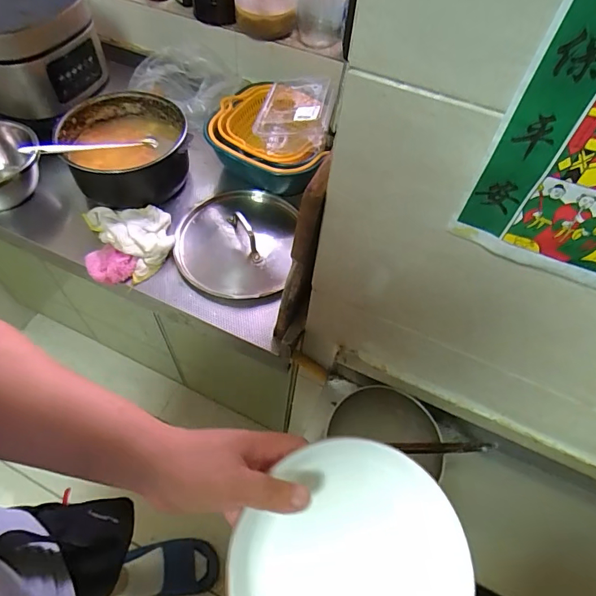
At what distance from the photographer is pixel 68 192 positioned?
0.888 metres

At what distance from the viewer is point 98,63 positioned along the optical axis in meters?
0.865

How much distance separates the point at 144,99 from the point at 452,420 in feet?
2.543

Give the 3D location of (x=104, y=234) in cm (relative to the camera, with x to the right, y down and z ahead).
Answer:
(-33.2, -11.0, 72.7)

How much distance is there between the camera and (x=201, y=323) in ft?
2.304

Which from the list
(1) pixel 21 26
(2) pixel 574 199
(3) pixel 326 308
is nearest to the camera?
(2) pixel 574 199

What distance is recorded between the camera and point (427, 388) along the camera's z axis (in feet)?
1.997

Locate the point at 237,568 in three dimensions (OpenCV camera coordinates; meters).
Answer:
(-0.045, 0.196, 0.338)

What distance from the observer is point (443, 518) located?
0.352 m

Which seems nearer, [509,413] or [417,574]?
[417,574]

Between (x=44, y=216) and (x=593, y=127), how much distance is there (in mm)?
922

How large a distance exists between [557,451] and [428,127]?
48.7 cm

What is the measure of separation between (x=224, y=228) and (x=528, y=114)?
0.611 meters

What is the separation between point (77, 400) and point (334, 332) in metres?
0.352

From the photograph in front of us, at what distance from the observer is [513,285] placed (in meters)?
0.389

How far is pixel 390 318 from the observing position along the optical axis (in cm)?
53.1

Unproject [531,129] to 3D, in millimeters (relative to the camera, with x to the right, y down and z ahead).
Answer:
(149, -109, 272)

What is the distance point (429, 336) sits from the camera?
522mm

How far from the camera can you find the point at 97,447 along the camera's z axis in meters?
0.338

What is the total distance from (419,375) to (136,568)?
3.018ft

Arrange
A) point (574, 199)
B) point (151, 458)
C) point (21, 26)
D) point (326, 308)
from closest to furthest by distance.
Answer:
point (574, 199)
point (151, 458)
point (326, 308)
point (21, 26)

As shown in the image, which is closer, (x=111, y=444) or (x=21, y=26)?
(x=111, y=444)

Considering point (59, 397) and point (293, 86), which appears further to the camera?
point (293, 86)
